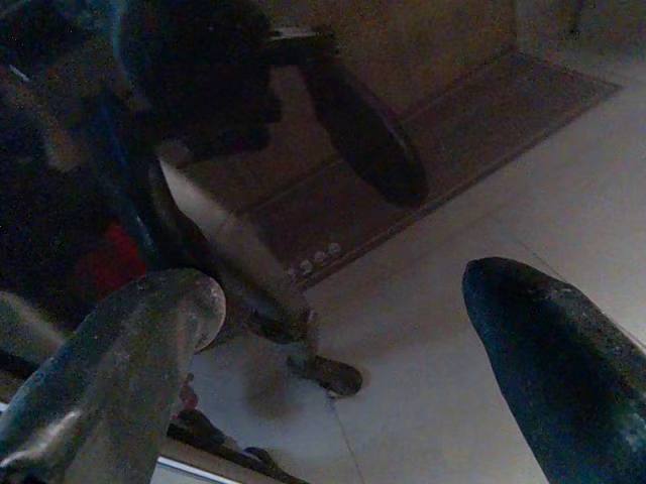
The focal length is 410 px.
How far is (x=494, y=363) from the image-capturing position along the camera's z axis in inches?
3.49

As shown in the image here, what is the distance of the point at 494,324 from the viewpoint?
0.084 metres

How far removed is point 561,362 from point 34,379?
0.083 metres

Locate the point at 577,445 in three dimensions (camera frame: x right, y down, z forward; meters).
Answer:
(0.039, 0.032, 0.063)

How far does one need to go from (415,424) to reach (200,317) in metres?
0.611

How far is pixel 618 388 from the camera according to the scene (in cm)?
5.8

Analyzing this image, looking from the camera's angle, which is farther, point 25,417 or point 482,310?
point 482,310

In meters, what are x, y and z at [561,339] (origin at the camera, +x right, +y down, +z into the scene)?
(0.040, 0.017, 0.068)

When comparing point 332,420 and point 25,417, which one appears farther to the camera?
point 332,420

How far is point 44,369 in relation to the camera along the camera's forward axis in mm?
61

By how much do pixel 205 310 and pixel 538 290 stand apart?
0.231 ft

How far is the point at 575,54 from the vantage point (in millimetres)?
851

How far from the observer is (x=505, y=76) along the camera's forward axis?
2.842ft

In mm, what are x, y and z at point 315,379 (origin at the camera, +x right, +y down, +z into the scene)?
(-15, 235, 677)

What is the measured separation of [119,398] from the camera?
0.060 metres

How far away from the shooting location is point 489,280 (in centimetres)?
8.8

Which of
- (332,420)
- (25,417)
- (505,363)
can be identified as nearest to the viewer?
(25,417)

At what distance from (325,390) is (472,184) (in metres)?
0.453

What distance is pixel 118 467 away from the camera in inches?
2.43

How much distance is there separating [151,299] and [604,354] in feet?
0.252

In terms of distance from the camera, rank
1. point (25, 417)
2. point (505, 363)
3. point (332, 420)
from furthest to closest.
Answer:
point (332, 420), point (505, 363), point (25, 417)

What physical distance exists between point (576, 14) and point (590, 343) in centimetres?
101.3

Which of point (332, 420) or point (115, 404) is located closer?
point (115, 404)
